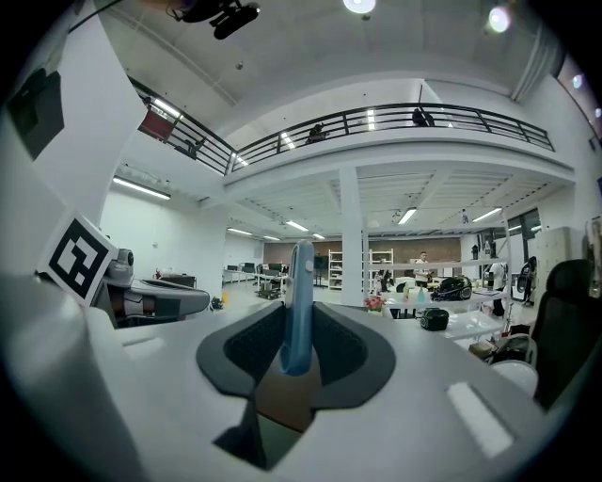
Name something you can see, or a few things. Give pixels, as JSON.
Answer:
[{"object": "knife", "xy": [299, 302]}]

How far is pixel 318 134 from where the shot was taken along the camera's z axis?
2.02 metres

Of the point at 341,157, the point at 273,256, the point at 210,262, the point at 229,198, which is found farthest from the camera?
the point at 273,256

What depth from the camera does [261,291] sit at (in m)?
4.74

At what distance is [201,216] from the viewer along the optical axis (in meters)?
3.32

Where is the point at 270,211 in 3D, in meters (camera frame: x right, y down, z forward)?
(-0.842, -0.741, 3.983)

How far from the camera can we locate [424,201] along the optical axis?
2.26 metres

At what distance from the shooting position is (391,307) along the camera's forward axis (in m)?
1.19

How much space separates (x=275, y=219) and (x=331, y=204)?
1.76 metres

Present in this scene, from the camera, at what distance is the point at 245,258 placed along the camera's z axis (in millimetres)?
6106

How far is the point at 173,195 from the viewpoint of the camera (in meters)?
2.59

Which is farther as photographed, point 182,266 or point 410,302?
point 182,266

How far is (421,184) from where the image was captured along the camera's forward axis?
2001 mm

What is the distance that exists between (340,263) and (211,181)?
567.5cm

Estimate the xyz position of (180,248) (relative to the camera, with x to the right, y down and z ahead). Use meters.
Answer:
(-2.851, 0.262, 2.787)

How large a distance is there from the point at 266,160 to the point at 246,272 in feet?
15.81

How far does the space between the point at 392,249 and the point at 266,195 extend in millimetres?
5221

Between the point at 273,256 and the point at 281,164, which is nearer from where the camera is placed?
the point at 281,164
